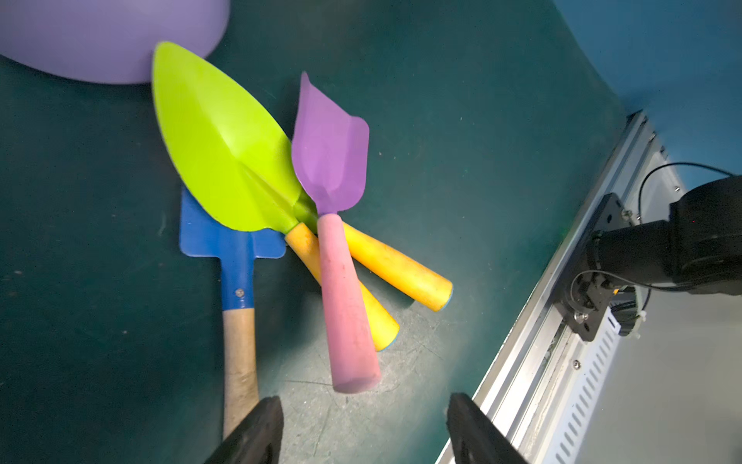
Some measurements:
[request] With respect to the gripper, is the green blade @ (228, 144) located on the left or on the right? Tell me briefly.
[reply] It's left for the green blade @ (228, 144).
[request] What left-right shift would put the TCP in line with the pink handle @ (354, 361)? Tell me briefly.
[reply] 0.6 cm to the left or so.
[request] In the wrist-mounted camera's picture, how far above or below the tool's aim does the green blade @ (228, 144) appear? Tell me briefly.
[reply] That's 6.9 cm up, gripper frame.
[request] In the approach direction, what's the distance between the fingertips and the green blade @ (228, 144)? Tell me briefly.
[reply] 10.3 cm in the pointing direction.
